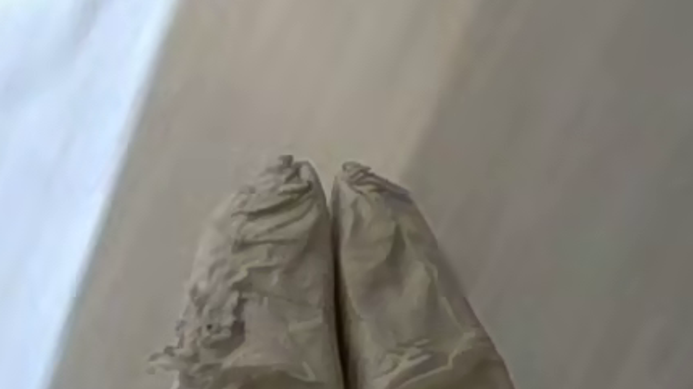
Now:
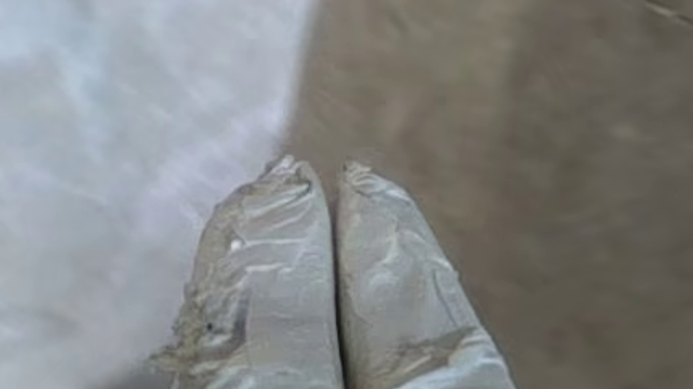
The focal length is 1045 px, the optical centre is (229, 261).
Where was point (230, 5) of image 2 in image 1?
out of view
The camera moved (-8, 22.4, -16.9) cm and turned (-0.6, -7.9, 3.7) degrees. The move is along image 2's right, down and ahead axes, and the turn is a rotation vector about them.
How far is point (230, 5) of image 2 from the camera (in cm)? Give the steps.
In image 1: out of view, so can't triangulate
Estimated depth ~ 75.0 cm
